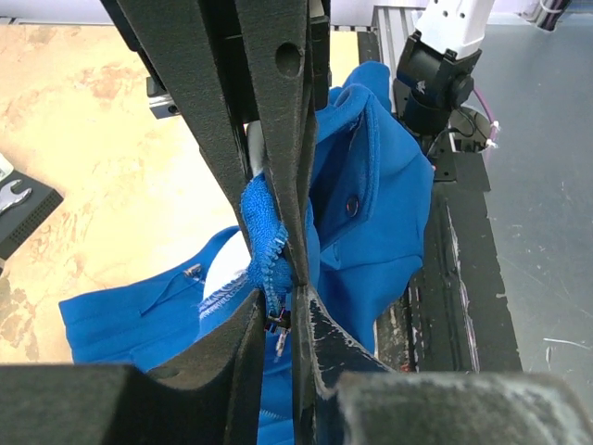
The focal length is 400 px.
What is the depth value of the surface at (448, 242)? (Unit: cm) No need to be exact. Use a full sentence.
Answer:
The z-distance from the camera to the surface at (448, 242) is 49cm.
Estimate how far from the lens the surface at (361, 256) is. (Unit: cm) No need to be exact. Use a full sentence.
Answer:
The surface at (361, 256) sits 38cm from the camera.
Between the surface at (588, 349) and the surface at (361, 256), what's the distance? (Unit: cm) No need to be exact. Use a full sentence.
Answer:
A string stretched from the surface at (588, 349) to the surface at (361, 256) would measure 28cm.
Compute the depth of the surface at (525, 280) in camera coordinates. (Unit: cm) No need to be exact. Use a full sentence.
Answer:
The camera sees the surface at (525, 280) at a depth of 46cm.
